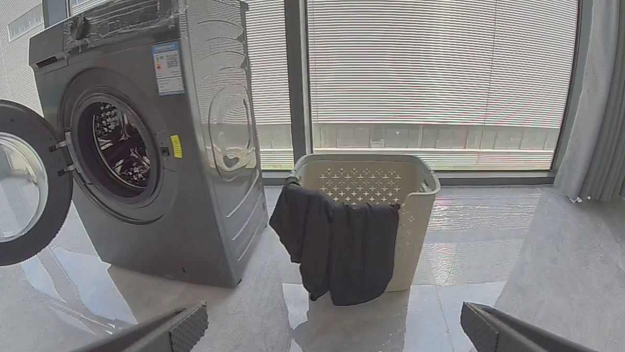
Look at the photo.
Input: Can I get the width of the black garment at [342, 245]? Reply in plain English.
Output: The span of the black garment at [342, 245] from edge to edge is 11.7 in.
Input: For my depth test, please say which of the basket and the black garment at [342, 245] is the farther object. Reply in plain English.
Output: Between the black garment at [342, 245] and the basket, the one that lies farther from the camera is the basket.
